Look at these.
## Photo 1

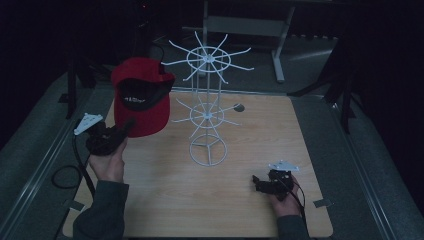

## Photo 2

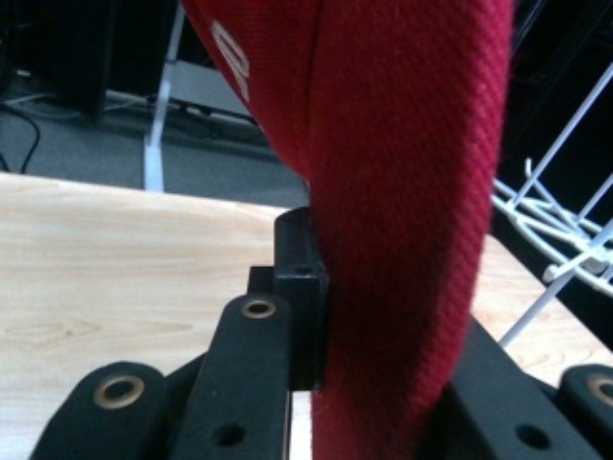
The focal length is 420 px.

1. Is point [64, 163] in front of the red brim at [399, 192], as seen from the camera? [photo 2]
nope
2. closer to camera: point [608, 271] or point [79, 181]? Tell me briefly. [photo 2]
Point [608, 271] is nearer the lens.
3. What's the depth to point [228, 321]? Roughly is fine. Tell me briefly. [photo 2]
Maybe 3 in.
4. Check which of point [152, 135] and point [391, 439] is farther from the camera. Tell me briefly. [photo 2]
It would be point [152, 135].
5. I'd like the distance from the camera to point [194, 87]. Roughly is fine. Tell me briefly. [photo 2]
I'd estimate 62 in.
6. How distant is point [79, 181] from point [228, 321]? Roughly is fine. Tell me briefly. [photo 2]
The distance is about 60 in.
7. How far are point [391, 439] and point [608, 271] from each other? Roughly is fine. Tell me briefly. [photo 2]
About 8 in apart.
